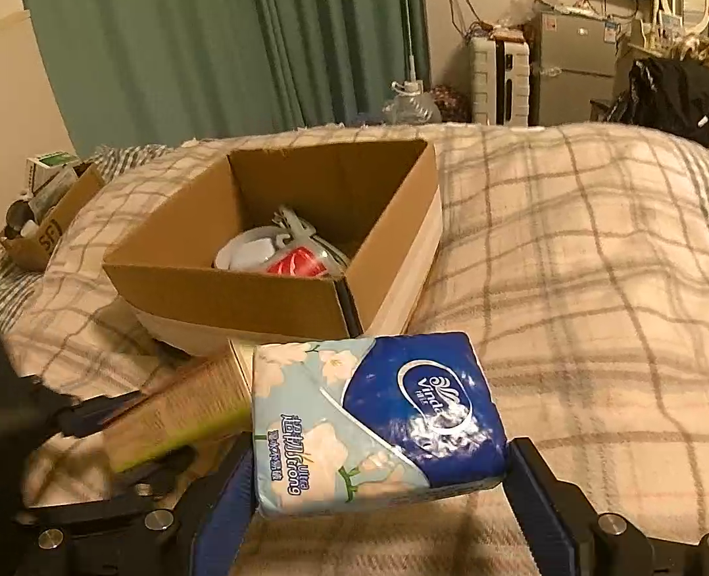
Question: Not the pixel distance, the real one: how far is pixel (x=375, y=253) from pixel (x=467, y=307)?
1) 0.097 meters
2) 0.061 meters
3) 0.039 meters
4) 0.025 meters
Answer: 1

Question: Along the viewing direction, how far away is pixel (x=606, y=547)?
1) 0.198 meters
2) 0.374 meters
3) 0.055 meters
4) 0.105 meters
Answer: 3

Question: Please report the distance between the lens and pixel (x=426, y=452).
1) 0.050 meters
2) 0.098 meters
Answer: 2

Question: Do you think pixel (x=545, y=34) or pixel (x=273, y=286) is closer to the camera?
1) pixel (x=545, y=34)
2) pixel (x=273, y=286)
Answer: 2

Question: how far is it pixel (x=426, y=452) to pixel (x=273, y=286)
1) 0.093 meters
2) 0.135 meters
Answer: 2

Question: Tell me if pixel (x=375, y=253) is farther away than pixel (x=467, y=307).
1) No
2) Yes
Answer: 1

Question: What depth does the camera see pixel (x=173, y=129) at?
1) 0.625 meters
2) 1.359 meters
Answer: 2

Question: Distance between pixel (x=545, y=34) and pixel (x=173, y=129) please
1) 0.856 meters
2) 3.161 meters
3) 1.645 meters
4) 6.075 meters
Answer: 3

